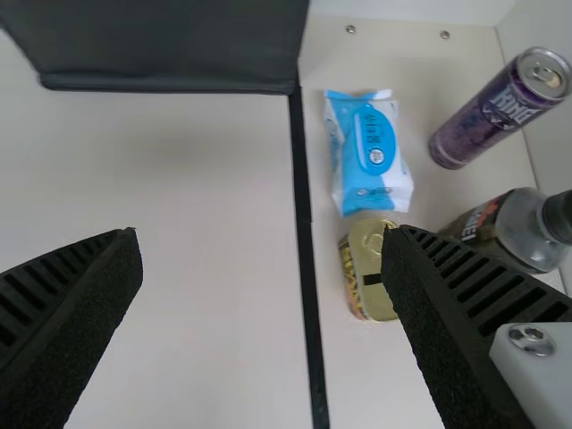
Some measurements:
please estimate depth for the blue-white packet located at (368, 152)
approx. 370 millimetres

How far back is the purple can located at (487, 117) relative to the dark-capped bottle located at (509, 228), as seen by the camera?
approx. 57 millimetres

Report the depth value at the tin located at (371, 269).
approx. 344 millimetres

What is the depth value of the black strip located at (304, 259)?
approx. 389 millimetres

